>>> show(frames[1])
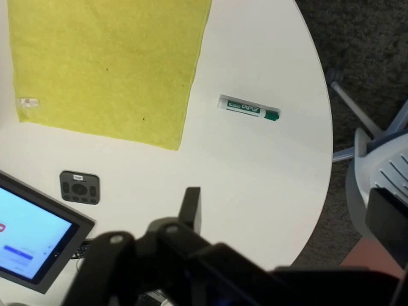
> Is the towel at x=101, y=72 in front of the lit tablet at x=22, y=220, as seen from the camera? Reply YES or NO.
YES
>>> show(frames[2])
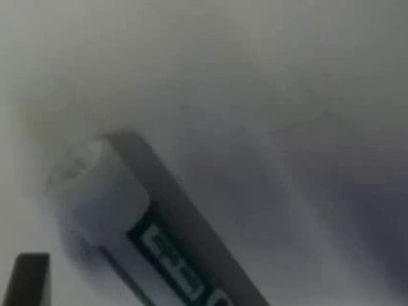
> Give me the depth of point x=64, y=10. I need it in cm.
15
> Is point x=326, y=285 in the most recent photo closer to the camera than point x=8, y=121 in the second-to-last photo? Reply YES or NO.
YES
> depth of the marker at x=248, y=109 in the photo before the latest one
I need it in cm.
58
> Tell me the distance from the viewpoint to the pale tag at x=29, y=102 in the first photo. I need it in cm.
62
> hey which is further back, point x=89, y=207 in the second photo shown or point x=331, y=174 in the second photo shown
point x=331, y=174 in the second photo shown
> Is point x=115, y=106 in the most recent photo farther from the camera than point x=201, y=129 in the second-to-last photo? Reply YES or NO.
NO
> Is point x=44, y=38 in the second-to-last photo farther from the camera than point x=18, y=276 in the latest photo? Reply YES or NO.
YES
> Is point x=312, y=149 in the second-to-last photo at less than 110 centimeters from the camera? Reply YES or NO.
YES
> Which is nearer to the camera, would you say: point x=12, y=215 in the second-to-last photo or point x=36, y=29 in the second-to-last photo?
point x=36, y=29 in the second-to-last photo
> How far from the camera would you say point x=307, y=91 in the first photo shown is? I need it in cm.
57
